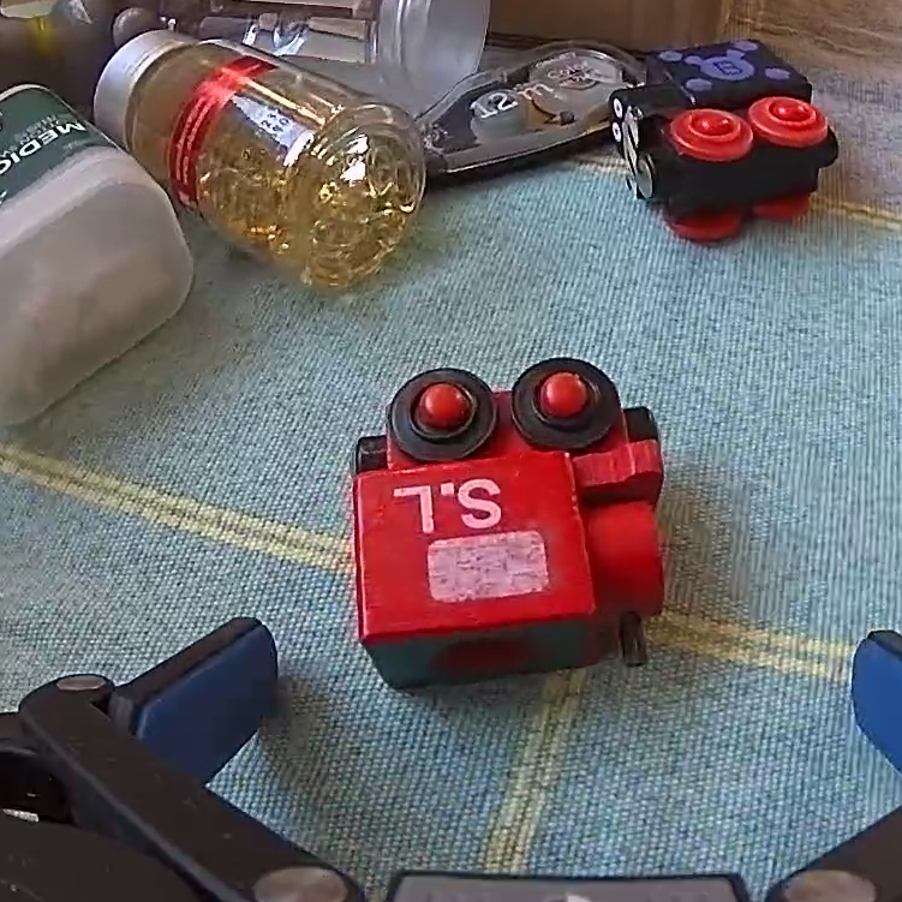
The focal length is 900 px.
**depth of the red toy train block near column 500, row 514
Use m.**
0.139 m

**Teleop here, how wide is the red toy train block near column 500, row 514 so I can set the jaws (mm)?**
48 mm

